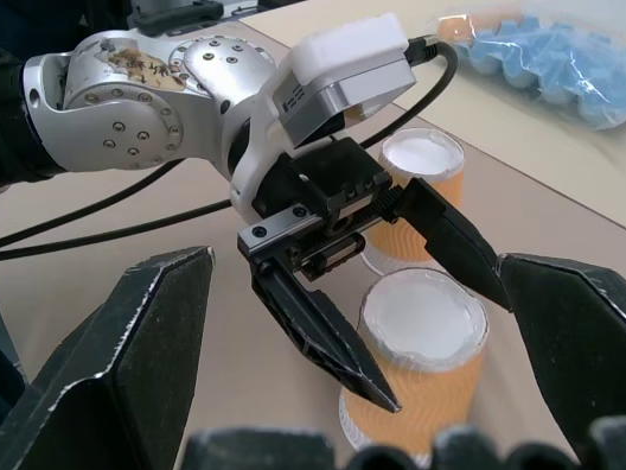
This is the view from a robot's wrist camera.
Between the surface at 504,408 and the surface at 458,315, which is nearer the lens? Answer: surface at 458,315
What's the camera depth reading for the surface at 490,119 (centimeters)? Just the number. Answer: 46.6
How far does the surface at 365,418 lie from the point of view of this shot (centimeters)? Just the number. Answer: 21.7
What is the depth value of the surface at 155,82 (centimeters)? Just the number. Answer: 22.7
Depth of the surface at 435,251 from the viewer (centimeters)? Just the number. Answer: 22.2
Give the depth of the surface at 498,389 relative to the camera. In centimeters, please. Just the number. Answer: 24.6
Please compute the straight-line distance between the surface at 504,408 and the surface at 458,315. In centimeters, please. Just the number. Answer: 8.1
